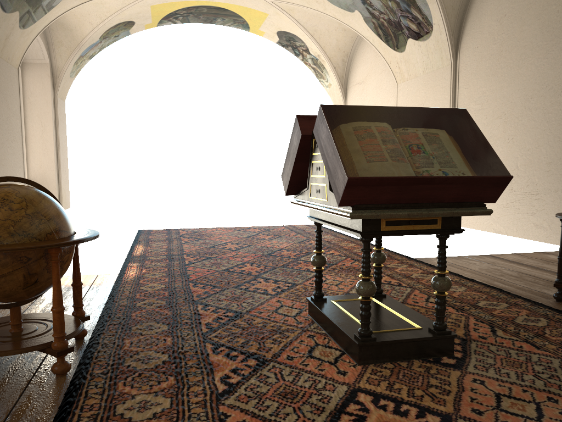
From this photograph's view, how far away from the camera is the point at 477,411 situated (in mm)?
2936

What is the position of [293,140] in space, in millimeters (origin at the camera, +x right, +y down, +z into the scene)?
(114, -738, 4473)

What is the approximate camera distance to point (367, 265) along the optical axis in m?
3.62

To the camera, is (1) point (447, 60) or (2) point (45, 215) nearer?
(2) point (45, 215)

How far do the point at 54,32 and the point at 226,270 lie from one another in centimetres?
1367

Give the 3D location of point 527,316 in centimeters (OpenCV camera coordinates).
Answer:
(243, 95, 480)

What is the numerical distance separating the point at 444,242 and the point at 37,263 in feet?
9.90

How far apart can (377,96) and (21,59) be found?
11169mm

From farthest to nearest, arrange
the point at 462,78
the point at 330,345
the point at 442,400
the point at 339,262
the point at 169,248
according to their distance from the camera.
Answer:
the point at 462,78
the point at 169,248
the point at 339,262
the point at 330,345
the point at 442,400

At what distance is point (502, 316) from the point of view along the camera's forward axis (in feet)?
15.8

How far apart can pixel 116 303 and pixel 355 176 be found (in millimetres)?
3386

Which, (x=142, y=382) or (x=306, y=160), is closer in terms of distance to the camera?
(x=142, y=382)

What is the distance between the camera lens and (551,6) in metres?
9.45

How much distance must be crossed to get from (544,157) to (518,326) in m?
6.45

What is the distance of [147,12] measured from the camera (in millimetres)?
17583

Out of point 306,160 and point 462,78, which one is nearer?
point 306,160

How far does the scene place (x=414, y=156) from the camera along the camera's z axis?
11.3ft

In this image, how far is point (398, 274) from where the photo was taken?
678cm

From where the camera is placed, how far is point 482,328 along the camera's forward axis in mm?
4465

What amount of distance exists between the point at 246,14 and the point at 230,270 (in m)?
14.3

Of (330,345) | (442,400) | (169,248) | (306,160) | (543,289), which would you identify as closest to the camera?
(442,400)

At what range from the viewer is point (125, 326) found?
4.57 metres

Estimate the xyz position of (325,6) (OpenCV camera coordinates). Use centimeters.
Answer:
(143, -685, 1556)
